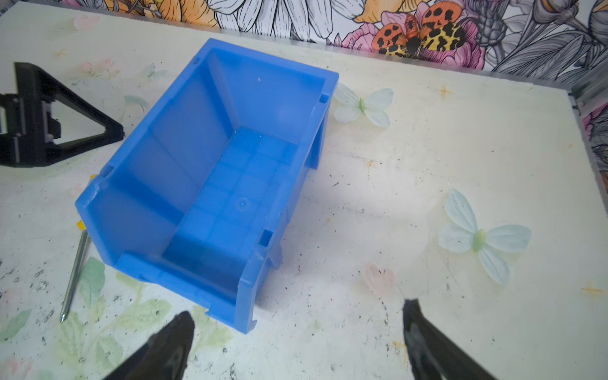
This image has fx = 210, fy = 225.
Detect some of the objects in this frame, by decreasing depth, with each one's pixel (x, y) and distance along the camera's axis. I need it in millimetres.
1. blue plastic bin: [198, 203]; 282 mm
2. screwdriver: [72, 282]; 246 mm

